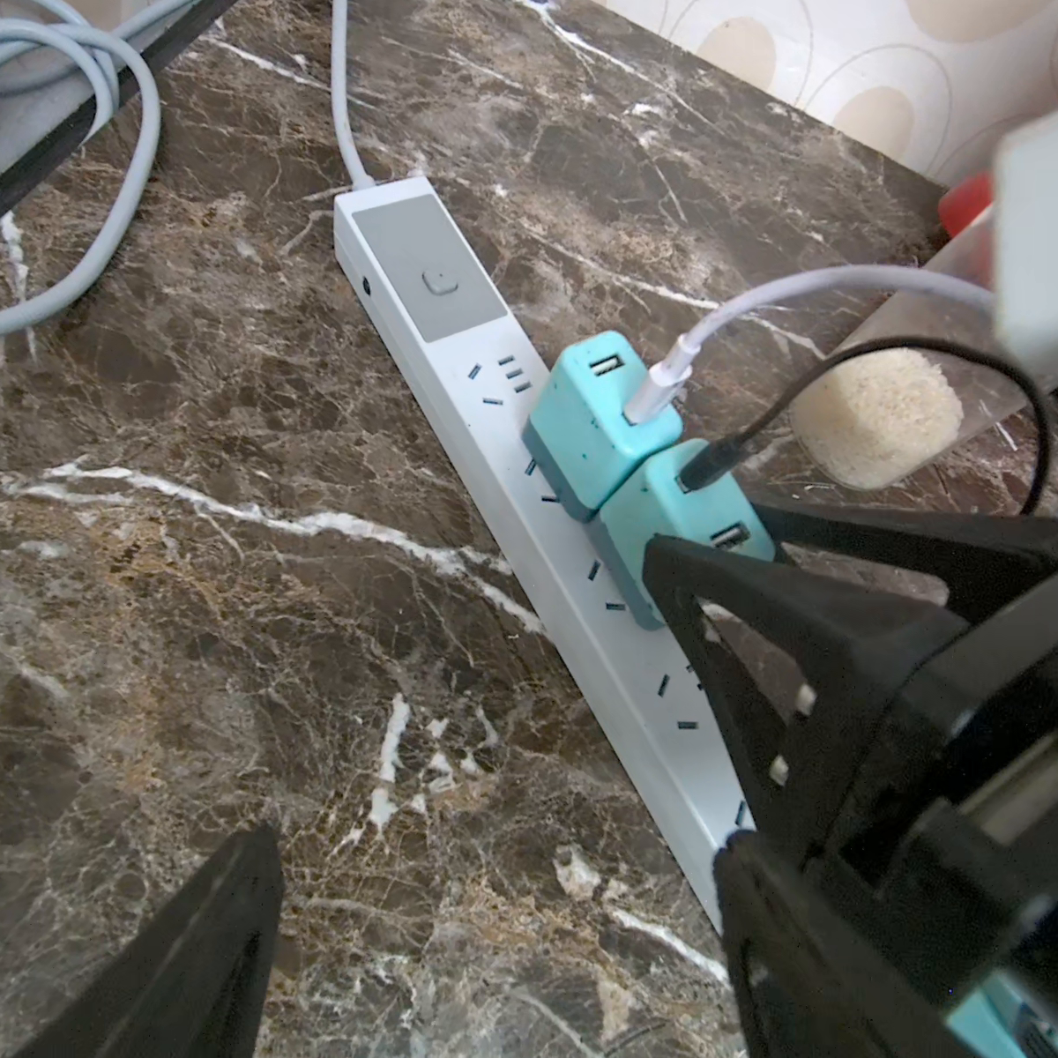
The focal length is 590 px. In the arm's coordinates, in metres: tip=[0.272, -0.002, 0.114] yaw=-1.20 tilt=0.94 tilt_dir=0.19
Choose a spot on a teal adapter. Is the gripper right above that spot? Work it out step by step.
Teal adapter: at (584, 443)
Where the gripper would land: (413, 848)
Offset right in the image ≈ 0.039 m
Offset up in the image ≈ 0.105 m
Image right, in the arm's axes = (cos(yaw), sin(yaw)) = (cos(-1.20), sin(-1.20)) = (0.362, -0.932)
Image up, in the arm's axes = (-sin(yaw), cos(yaw)) = (0.932, 0.362)
Move = offset right × image right + offset up × image up = 0.039 × (0.362, -0.932) + 0.105 × (0.932, 0.362) = (0.112, 0.002) m
Goal = tip + move = (0.272, -0.002) + (0.112, 0.002) = (0.384, 0.000) m
Length of the move = √(0.112² + 0.002²) = 0.112 m
Lined up (within 0.02 m)? 0.112 ≥ 0.02, so no
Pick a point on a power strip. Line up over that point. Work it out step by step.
Power strip: at (466, 358)
Where the gripper would land: (413, 848)
Offset right in the image ≈ 0.007 m
Offset up in the image ≈ 0.157 m
Image right, in the arm's axes = (cos(yaw), sin(yaw)) = (cos(-1.20), sin(-1.20)) = (0.362, -0.932)
Image up, in the arm's axes = (-sin(yaw), cos(yaw)) = (0.932, 0.362)
Move = offset right × image right + offset up × image up = 0.007 × (0.362, -0.932) + 0.157 × (0.932, 0.362) = (0.149, 0.050) m
Goal = tip + move = (0.272, -0.002) + (0.149, 0.050) = (0.421, 0.048) m
Length of the move = √(0.149² + 0.050²) = 0.157 m
Lined up before moving (within 0.02 m)? 0.157 ≥ 0.02, so no
